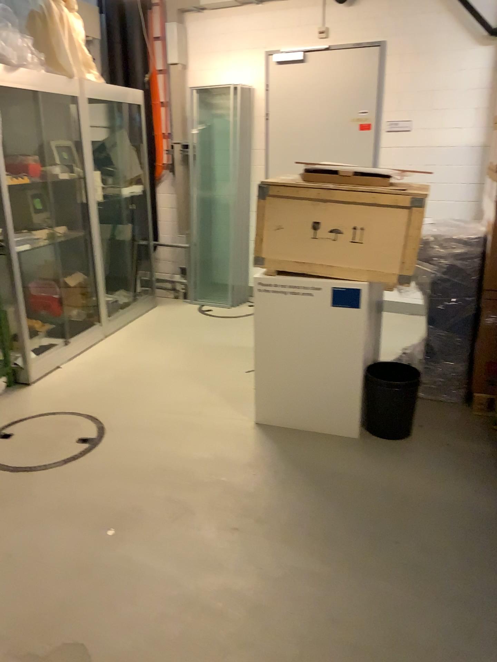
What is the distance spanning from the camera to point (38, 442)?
3012 mm

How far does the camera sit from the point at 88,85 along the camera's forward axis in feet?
13.1

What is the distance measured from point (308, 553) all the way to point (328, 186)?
1711mm

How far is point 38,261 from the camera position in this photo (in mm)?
3799

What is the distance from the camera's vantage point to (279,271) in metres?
2.91

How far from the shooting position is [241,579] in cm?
204

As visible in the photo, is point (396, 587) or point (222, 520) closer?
point (396, 587)

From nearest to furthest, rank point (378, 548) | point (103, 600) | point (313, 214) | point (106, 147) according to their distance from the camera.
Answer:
point (103, 600), point (378, 548), point (313, 214), point (106, 147)

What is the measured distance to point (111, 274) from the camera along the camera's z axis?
4.96 m

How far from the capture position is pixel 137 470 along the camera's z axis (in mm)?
2734

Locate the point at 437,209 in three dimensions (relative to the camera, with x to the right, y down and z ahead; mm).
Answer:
(1674, -1008, 4855)

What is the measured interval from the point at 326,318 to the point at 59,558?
1645 millimetres

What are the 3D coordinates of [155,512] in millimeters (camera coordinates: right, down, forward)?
(-405, 828, 2420)

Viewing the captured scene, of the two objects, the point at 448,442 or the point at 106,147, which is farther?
the point at 106,147

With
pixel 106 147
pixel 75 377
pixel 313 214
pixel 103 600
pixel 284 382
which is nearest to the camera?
pixel 103 600

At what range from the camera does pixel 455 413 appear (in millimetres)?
3254

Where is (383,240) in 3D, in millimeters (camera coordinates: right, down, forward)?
(666, -409, 2703)

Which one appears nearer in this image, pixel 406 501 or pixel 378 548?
pixel 378 548

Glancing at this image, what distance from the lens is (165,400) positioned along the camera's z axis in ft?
11.4

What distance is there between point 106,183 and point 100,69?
2.90ft

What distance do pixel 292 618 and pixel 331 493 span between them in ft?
2.40

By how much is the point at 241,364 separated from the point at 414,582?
7.27 ft

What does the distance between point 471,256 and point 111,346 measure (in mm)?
2734
